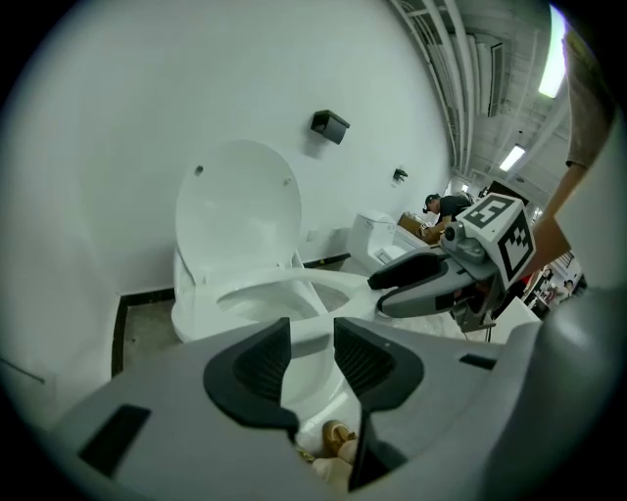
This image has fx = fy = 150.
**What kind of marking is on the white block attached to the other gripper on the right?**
It has black and white square marker patterns, like a simple blocky code.

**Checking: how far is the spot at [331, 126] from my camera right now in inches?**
23.7

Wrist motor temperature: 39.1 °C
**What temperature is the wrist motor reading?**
39.1 °C

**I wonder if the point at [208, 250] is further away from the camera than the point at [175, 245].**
Yep

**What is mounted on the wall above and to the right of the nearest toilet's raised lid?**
A dark toilet paper holder is mounted there.

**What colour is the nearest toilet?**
White

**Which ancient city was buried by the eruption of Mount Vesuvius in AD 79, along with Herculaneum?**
Pompeii

